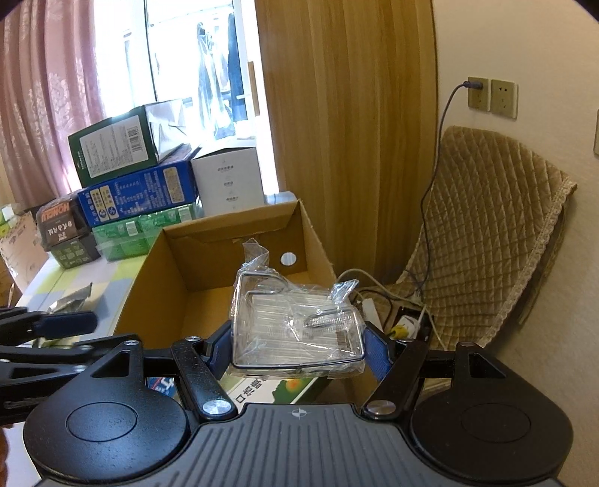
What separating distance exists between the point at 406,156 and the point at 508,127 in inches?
13.49

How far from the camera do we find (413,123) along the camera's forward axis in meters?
0.694

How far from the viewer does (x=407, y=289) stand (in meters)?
0.855

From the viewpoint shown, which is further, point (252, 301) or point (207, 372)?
point (252, 301)

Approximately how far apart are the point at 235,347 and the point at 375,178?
2.487ft

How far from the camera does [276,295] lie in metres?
0.148

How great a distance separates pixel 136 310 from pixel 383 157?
28.53 inches

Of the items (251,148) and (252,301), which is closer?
(252,301)

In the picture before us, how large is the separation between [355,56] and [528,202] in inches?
20.90

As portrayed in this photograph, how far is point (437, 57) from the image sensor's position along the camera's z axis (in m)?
0.581

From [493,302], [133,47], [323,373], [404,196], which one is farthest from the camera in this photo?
[133,47]

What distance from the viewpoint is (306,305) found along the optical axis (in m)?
0.147

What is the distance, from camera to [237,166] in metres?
0.515

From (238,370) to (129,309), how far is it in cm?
20.3

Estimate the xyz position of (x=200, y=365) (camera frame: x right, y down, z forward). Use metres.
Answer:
(-0.029, 0.032, 0.077)

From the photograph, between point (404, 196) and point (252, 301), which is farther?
point (404, 196)

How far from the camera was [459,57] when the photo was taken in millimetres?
502

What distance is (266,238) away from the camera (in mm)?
414

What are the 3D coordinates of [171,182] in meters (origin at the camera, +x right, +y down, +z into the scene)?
(-0.244, -0.148, 0.493)

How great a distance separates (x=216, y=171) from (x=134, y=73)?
4.627 ft

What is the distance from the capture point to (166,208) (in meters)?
0.521

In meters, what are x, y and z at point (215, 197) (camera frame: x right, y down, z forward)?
(-0.164, -0.122, 0.541)

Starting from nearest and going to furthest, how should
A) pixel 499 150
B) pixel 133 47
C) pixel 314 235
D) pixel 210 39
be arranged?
pixel 314 235, pixel 499 150, pixel 133 47, pixel 210 39
